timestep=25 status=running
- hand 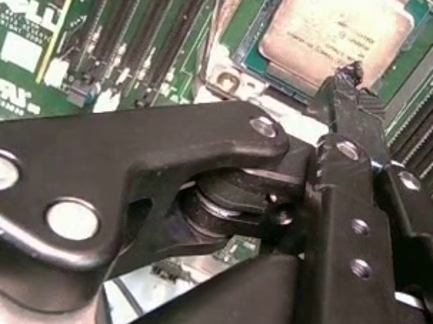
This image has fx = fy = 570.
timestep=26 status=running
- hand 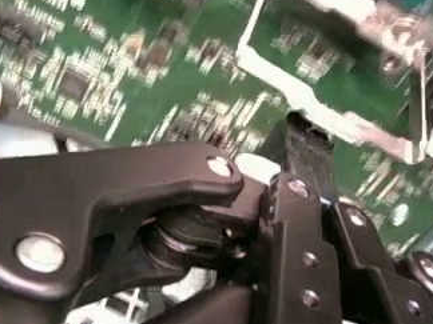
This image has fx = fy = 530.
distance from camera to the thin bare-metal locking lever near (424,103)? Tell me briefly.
Roughly 19.3cm.
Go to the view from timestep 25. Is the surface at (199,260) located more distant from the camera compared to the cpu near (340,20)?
yes
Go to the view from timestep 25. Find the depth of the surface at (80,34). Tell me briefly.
That's 20.5cm.
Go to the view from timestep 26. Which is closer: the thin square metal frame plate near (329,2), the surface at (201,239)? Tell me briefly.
The surface at (201,239) sits closer.
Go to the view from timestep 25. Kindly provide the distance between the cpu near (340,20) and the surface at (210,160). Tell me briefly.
My estimate is 10.4cm.
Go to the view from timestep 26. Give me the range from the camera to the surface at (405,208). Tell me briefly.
22.6cm from the camera.
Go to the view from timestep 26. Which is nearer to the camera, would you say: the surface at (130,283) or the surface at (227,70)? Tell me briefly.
It's the surface at (130,283).
